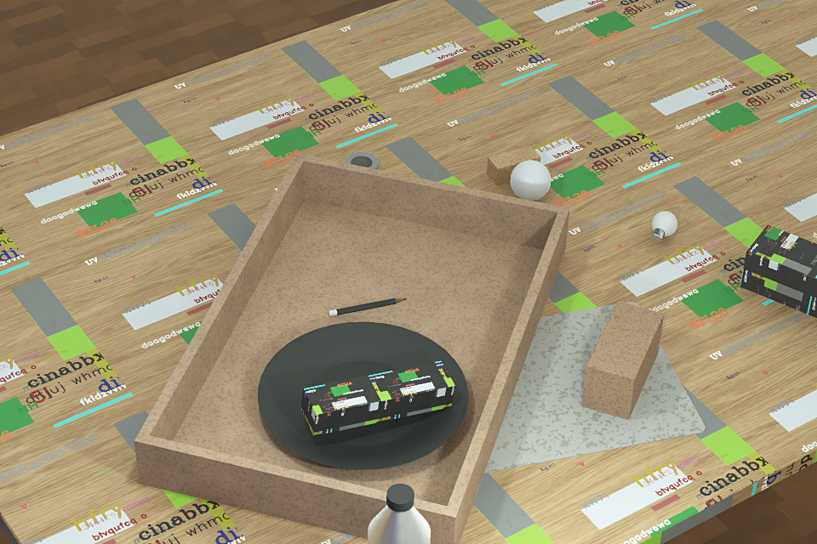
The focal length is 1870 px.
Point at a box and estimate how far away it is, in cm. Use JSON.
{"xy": [622, 359], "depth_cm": 236.9}
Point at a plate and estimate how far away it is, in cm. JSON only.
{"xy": [350, 361], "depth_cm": 245.3}
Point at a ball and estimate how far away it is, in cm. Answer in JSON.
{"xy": [530, 180], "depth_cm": 268.9}
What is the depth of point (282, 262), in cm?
260.7
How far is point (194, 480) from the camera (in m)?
2.25
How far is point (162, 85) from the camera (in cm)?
292.6
